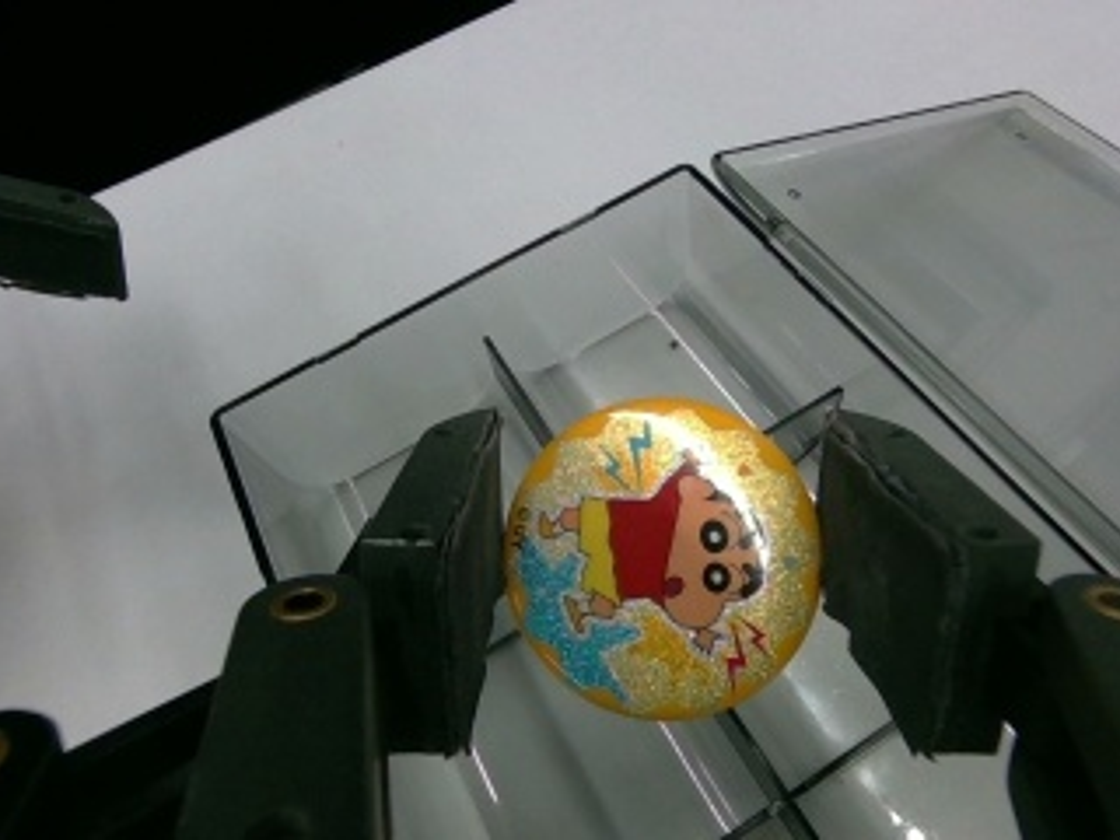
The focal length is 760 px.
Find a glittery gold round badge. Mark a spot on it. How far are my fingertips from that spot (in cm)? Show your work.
Where the fingertips would meet: at (653, 463), depth ≈ 11.2 cm
Glittery gold round badge: at (663, 544), depth ≈ 8.6 cm
Forward = object depth - fingertip depth = 8.6 - 11.2 = -2.6 cm
Right of the fingertips ≈ -0.1 cm
Down from the fingertips ≈ 0.7 cm
Total distance = √(forward² + right² + down²) = √((-2.6)² + (-0.1)² + 0.7²) = 2.7 cm
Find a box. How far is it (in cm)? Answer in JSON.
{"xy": [936, 267], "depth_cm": 20.7}
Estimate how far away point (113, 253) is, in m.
0.168
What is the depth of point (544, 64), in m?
0.279
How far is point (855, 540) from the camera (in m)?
0.084
